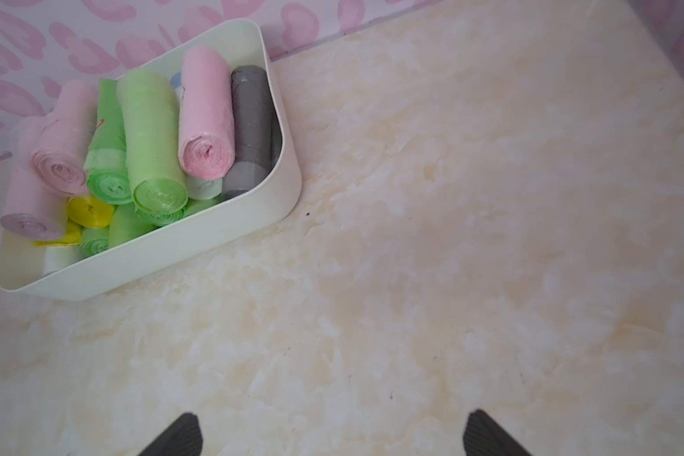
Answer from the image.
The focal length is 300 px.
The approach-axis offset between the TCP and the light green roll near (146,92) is 264 millimeters.
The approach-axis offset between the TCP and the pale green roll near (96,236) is 270 millimeters.
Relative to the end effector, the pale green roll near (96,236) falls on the left.
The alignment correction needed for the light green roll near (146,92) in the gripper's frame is 179 millimeters to the left and 95 millimeters up.
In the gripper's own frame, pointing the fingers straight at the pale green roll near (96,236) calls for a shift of 282 millimeters to the left and 49 millimeters down.
